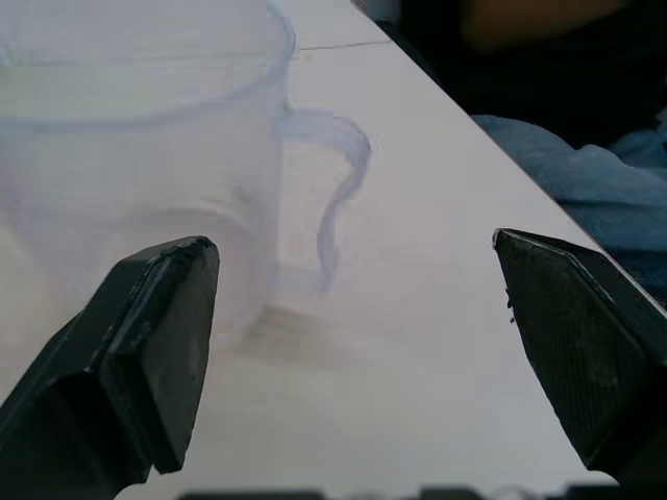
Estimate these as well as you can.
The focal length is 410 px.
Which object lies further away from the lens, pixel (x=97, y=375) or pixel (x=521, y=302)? pixel (x=521, y=302)
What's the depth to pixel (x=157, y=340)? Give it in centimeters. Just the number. 6.2
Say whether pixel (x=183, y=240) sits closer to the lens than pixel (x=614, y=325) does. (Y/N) N
